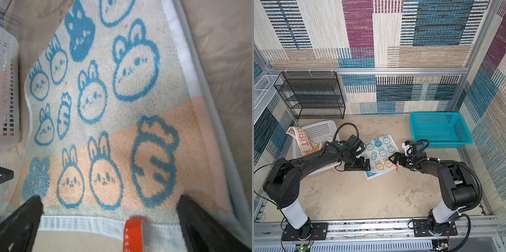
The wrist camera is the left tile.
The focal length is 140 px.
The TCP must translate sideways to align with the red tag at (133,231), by 1.9 cm to the right.
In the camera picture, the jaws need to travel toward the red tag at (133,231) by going down.
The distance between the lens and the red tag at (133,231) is 10.6 cm.
